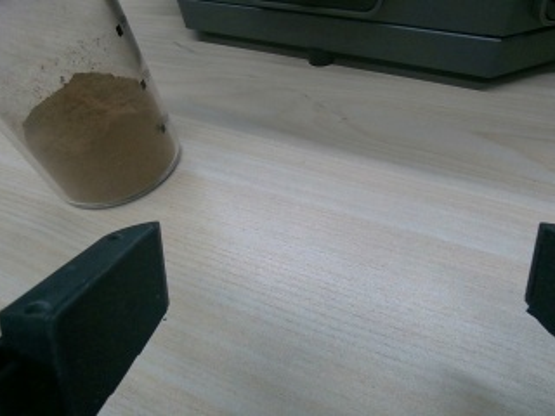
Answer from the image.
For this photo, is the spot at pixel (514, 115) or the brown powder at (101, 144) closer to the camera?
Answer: the brown powder at (101, 144)
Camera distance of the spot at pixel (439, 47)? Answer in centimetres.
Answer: roughly 26 centimetres
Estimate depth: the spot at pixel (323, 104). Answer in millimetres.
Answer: roughly 277 millimetres
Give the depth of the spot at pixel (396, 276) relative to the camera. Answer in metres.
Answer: roughly 0.17 metres
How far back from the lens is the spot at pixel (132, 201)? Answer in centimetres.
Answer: roughly 23 centimetres
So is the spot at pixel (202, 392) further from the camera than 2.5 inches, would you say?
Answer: yes
